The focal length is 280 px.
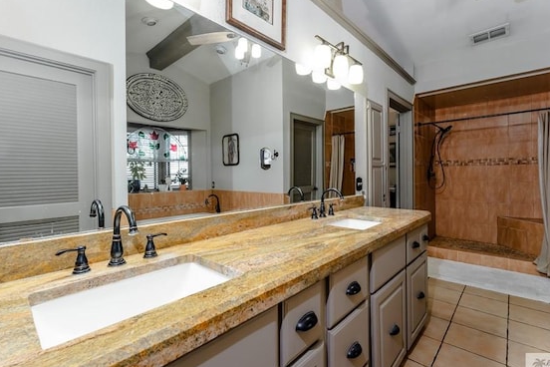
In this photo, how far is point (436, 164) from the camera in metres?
4.31

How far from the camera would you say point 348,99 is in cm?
236

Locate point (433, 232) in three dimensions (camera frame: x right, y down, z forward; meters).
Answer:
(2.35, 0.72, 4.13)

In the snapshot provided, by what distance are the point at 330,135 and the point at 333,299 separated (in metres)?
1.44

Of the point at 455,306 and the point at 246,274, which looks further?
the point at 455,306

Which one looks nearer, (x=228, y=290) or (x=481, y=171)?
(x=228, y=290)

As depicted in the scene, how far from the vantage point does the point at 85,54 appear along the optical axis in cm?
96

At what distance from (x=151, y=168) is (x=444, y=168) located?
172 inches

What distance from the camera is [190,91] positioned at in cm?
128

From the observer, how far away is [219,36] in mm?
1382

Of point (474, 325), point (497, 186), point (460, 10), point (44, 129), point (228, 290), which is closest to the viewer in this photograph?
point (228, 290)

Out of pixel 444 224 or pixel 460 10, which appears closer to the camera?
pixel 460 10

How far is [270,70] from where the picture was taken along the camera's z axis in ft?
5.45

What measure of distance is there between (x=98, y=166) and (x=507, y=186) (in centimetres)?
470

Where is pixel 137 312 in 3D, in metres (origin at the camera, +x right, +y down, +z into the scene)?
(-0.42, 0.39, 0.88)

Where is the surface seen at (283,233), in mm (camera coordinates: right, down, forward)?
(44, 245, 1388)

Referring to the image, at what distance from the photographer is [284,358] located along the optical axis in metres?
0.80

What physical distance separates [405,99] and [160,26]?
305 cm

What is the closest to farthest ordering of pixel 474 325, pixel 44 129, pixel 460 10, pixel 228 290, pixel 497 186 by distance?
pixel 228 290 < pixel 44 129 < pixel 474 325 < pixel 460 10 < pixel 497 186

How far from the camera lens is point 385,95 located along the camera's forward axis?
2.91 m

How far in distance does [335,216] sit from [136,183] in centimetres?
128

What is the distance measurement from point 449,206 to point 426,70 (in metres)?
2.05

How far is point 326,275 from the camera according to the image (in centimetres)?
94
